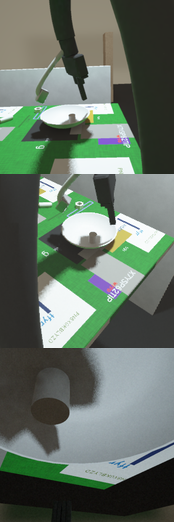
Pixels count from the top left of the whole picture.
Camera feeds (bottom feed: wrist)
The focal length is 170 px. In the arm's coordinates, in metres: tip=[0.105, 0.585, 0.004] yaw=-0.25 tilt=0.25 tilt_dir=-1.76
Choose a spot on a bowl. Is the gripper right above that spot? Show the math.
Bowl: pixel (103, 400)
Where the gripper would land: (64, 444)
Gap right in the image ≈ 0.030 m
Gap up in the image ≈ 0.035 m
Image right, in the arm's axes = (cos(yaw), sin(yaw)) = (cos(-0.25), sin(-0.25)) = (0.969, -0.247)
Image up, in the arm's axes = (-sin(yaw), cos(yaw)) = (0.247, 0.969)
Move = gap right · image right + gap up · image up = 0.030 · (0.969, -0.247) + 0.035 · (0.247, 0.969) = (0.038, 0.027) m
Goal = tip + move = (0.105, 0.585) + (0.038, 0.027) = (0.143, 0.612) m
Length of the move = √(0.038² + 0.027²) = 0.047 m
Lined up (within 0.02 m)? 0.047 ≥ 0.02, so no
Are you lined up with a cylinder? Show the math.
Cylinder: pixel (51, 397)
Where the gripper would land: (64, 444)
Gap right in the image ≈ -0.003 m
Gap up in the image ≈ 0.061 m
Image right, in the arm's axes = (cos(yaw), sin(yaw)) = (cos(-0.25), sin(-0.25)) = (0.969, -0.247)
Image up, in the arm's axes = (-sin(yaw), cos(yaw)) = (0.247, 0.969)
Move = gap right · image right + gap up · image up = -0.003 · (0.969, -0.247) + 0.061 · (0.247, 0.969) = (0.012, 0.060) m
Goal = tip + move = (0.105, 0.585) + (0.012, 0.060) = (0.117, 0.645) m
Length of the move = √(0.012² + 0.060²) = 0.061 m
Lined up (within 0.02 m)? 0.061 ≥ 0.02, so no
